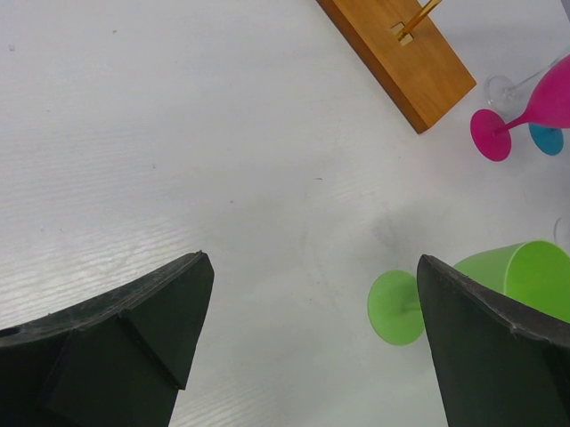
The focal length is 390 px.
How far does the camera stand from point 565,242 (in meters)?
0.503

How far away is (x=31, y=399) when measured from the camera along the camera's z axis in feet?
0.214

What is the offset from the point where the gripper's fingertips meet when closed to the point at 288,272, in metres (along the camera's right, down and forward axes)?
(-0.007, 0.036, 0.204)

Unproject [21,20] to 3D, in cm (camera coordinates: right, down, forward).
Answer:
(-20.6, -15.2, 32.6)

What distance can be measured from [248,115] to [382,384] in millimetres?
289

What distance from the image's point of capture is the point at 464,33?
52.3cm

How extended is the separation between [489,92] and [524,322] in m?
0.534

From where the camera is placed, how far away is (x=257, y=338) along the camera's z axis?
331 mm

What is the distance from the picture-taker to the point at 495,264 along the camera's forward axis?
23.6cm

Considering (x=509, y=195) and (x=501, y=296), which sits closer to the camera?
(x=501, y=296)

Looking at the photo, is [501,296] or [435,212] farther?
[435,212]

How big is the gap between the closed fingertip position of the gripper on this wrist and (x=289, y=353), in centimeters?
21.4

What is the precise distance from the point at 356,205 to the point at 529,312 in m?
0.315

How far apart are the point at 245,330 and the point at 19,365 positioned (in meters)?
0.277

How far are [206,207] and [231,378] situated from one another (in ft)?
0.469

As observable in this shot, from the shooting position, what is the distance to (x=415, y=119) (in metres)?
0.436

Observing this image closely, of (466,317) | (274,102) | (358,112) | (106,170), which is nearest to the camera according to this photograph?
(466,317)

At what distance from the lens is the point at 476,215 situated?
452 millimetres

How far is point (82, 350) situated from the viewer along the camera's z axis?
3.03 inches

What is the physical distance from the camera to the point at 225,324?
32.4cm

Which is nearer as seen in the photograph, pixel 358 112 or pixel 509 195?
pixel 358 112

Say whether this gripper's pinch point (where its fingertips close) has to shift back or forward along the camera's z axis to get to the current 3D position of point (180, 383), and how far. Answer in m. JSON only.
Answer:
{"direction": "back", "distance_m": 0.026}

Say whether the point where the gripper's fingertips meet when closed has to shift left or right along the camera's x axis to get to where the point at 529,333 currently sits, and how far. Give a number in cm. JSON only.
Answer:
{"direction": "right", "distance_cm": 3.5}

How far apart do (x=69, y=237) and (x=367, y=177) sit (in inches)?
10.82

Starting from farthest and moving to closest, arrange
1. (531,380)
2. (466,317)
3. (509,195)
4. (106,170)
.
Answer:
(509,195)
(106,170)
(466,317)
(531,380)

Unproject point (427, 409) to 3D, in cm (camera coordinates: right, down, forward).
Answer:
(14.3, 19.7, 37.0)

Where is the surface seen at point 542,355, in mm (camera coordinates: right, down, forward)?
(41, 23, 57)
